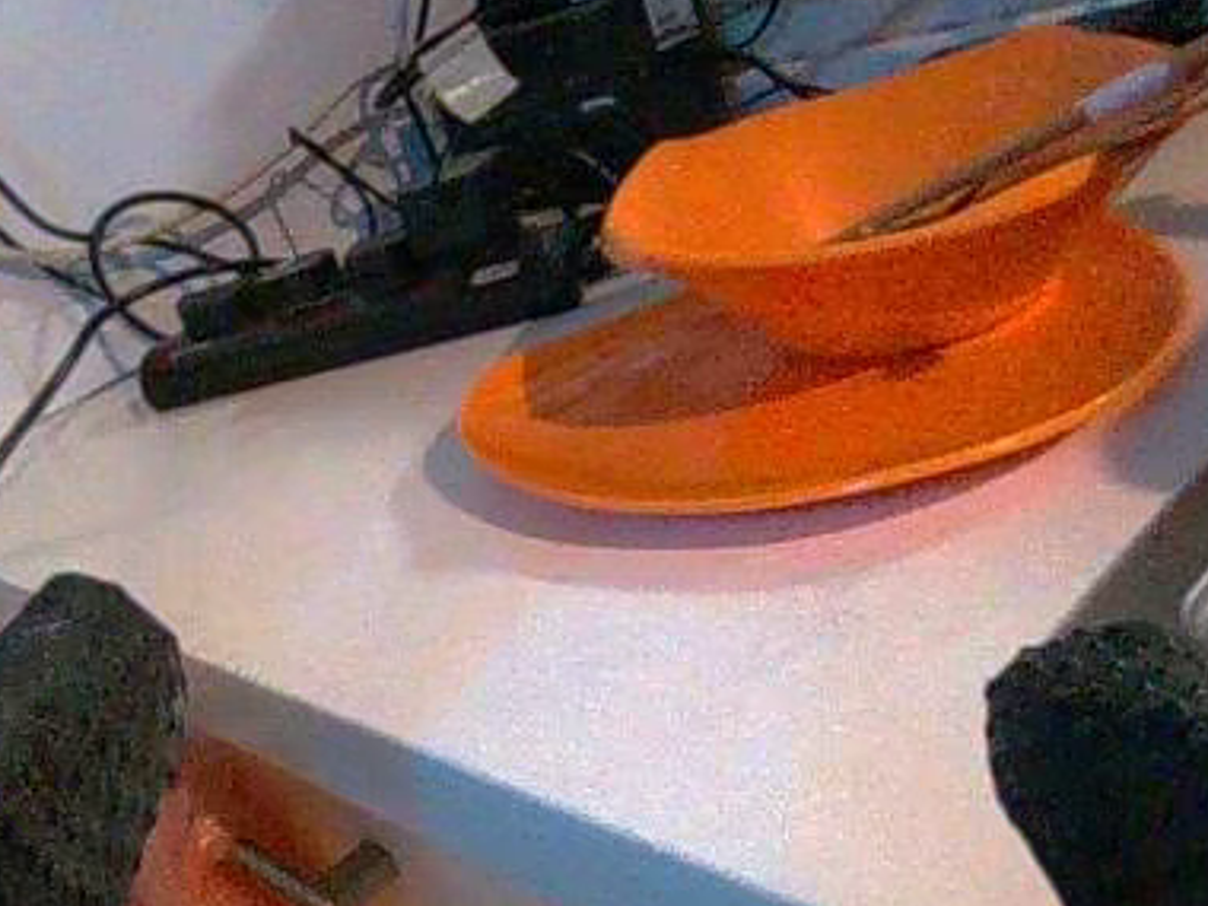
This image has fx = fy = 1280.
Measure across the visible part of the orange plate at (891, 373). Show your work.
Actual size ≈ 22.1 cm
Endpoints: (471, 449), (1184, 321)
Apparent size = √((1184 - 471)² + (449 - 321)²) = 724 px
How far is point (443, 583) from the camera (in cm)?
40.3
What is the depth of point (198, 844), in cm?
47.4
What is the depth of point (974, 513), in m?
0.326
